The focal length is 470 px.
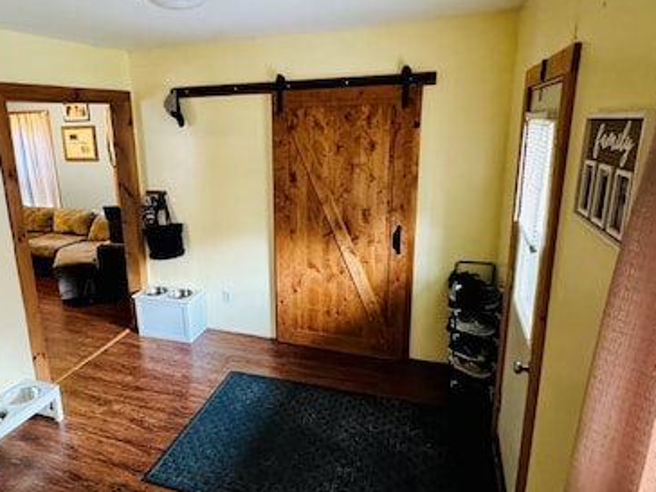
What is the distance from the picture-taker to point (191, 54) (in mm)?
3498

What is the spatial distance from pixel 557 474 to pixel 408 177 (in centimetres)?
218

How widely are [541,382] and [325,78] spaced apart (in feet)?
7.87

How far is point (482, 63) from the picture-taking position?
10.3ft

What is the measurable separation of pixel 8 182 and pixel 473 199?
2987mm

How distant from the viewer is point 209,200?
12.5 ft

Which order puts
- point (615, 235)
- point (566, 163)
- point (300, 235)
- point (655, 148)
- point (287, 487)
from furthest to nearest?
1. point (300, 235)
2. point (287, 487)
3. point (566, 163)
4. point (615, 235)
5. point (655, 148)

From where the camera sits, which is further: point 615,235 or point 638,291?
point 615,235

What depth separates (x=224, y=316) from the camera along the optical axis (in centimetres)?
410

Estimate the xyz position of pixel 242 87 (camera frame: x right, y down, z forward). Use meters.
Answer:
(-0.67, -1.20, 3.45)

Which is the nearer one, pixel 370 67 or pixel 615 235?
pixel 615 235

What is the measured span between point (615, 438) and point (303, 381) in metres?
2.70

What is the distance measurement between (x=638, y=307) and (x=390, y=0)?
2.20 meters

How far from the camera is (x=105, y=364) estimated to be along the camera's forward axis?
3482 mm

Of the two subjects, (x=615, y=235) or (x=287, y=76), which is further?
(x=287, y=76)

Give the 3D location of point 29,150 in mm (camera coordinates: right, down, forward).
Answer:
(-4298, -1375, 6156)

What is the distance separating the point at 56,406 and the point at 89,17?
7.63 feet

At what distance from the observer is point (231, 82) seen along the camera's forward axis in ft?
11.4

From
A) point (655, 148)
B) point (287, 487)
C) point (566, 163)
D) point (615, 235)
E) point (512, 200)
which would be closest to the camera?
point (655, 148)

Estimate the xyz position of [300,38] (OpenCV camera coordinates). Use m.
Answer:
(-0.22, -1.47, 3.30)

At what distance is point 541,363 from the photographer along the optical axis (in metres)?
1.80

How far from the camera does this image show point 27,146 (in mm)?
6154

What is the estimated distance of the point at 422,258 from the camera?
354 cm
